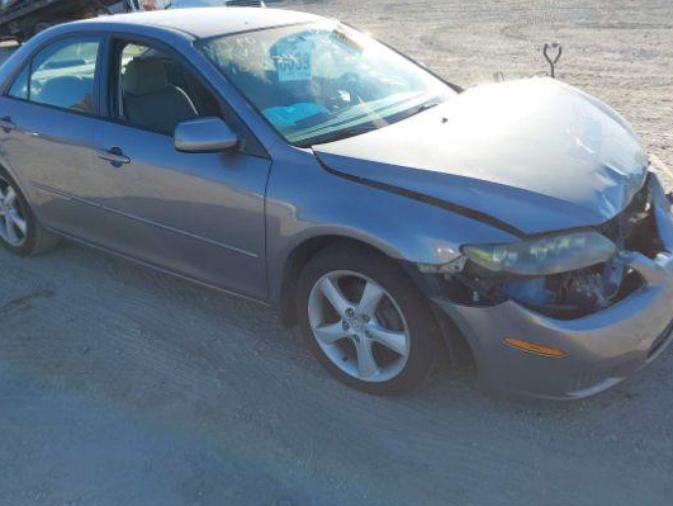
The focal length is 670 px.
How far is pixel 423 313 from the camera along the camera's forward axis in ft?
9.12

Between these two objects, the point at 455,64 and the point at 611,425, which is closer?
the point at 611,425

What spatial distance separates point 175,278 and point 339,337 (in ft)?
4.53

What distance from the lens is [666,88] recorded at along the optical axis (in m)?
9.12

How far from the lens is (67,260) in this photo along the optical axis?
184 inches

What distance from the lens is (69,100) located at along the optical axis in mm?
3997

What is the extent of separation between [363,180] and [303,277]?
1.85 feet

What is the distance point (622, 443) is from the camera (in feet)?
8.99

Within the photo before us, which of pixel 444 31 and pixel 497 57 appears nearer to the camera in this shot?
pixel 497 57

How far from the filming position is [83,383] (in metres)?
3.27

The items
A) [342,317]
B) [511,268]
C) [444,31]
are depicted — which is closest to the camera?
[511,268]

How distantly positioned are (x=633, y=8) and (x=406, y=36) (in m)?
10.1

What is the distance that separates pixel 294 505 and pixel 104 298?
2137 mm

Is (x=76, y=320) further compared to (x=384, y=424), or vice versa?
(x=76, y=320)

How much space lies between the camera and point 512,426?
9.46 feet

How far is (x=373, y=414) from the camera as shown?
9.81 feet

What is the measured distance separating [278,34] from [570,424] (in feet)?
8.27

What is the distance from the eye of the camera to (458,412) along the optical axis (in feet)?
9.78

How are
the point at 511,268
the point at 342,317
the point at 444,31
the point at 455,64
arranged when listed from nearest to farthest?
the point at 511,268, the point at 342,317, the point at 455,64, the point at 444,31

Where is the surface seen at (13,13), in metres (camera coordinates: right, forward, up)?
(-7.68, 15.76, 5.69)

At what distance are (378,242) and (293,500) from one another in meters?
1.05

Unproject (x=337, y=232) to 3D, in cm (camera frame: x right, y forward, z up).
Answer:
(1, 286, 9)

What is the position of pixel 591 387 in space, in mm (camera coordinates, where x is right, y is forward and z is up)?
(1017, 2693, -536)
